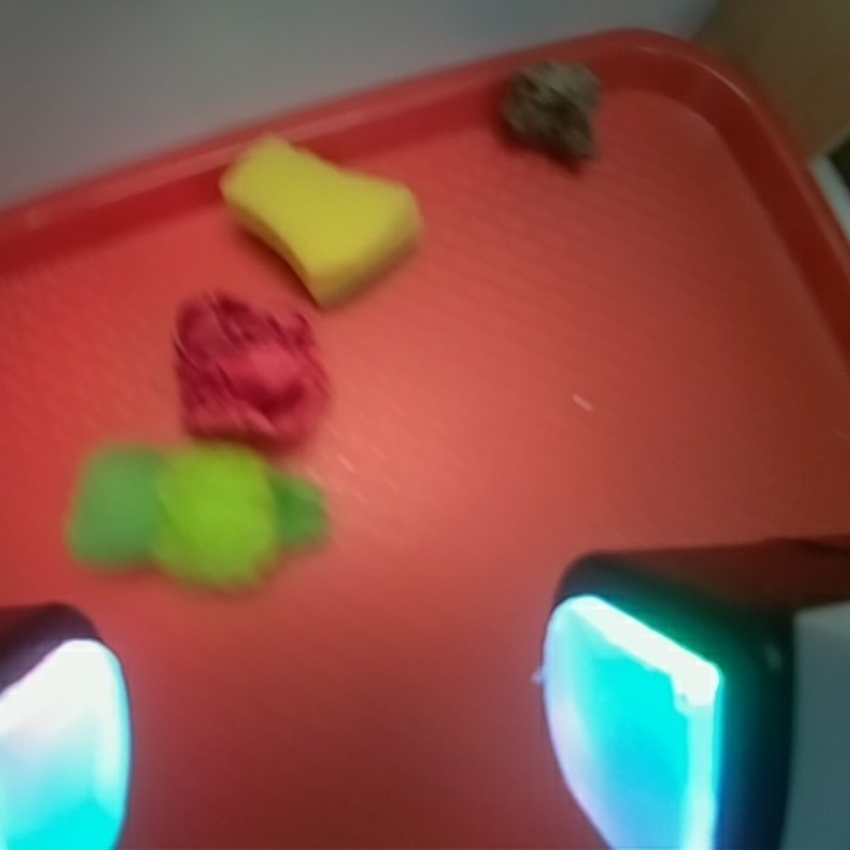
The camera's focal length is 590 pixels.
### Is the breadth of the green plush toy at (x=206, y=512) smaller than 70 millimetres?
yep

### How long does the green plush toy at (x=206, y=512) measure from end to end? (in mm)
75 millimetres

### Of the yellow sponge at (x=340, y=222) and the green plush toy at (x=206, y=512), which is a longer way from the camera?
the yellow sponge

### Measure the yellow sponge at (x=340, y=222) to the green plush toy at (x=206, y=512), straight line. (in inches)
4.0 inches

